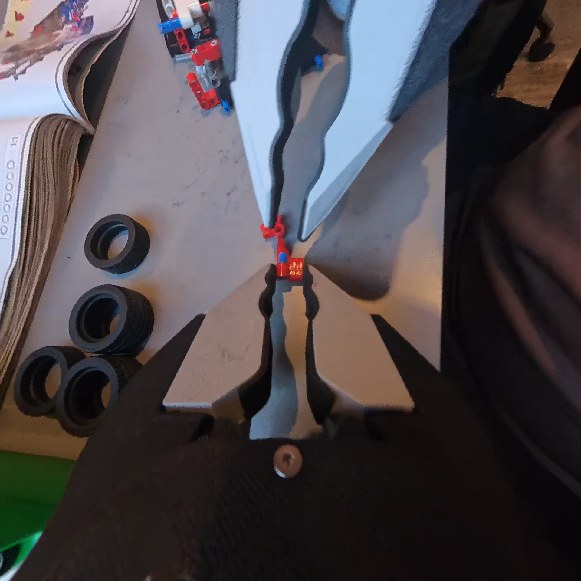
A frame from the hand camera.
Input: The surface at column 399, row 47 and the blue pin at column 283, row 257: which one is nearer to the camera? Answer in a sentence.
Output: The nearer one is the surface at column 399, row 47.
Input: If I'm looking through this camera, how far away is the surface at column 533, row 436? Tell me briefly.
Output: Close to 18.2 cm.
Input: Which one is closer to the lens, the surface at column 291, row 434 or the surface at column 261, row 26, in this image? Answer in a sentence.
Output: The surface at column 261, row 26 sits closer.
